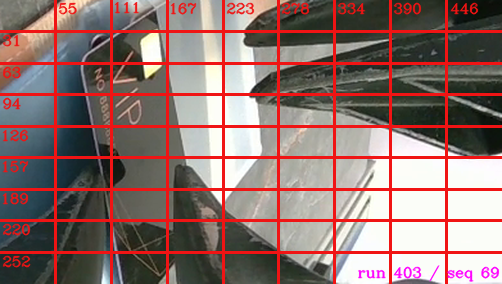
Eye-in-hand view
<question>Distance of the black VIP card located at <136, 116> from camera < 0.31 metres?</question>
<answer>Yep</answer>
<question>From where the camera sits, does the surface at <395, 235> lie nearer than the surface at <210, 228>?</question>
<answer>Nope</answer>
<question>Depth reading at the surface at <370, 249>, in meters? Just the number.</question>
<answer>0.695</answer>
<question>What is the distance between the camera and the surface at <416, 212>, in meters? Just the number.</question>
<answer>0.660</answer>
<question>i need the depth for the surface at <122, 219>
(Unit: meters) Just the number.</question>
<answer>0.149</answer>
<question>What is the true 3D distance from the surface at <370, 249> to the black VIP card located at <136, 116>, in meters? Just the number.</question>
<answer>0.589</answer>
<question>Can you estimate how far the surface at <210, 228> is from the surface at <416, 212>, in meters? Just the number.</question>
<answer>0.592</answer>
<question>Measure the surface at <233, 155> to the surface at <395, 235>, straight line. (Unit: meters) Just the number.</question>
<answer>0.490</answer>
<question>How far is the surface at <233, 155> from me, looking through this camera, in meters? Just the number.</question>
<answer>0.227</answer>
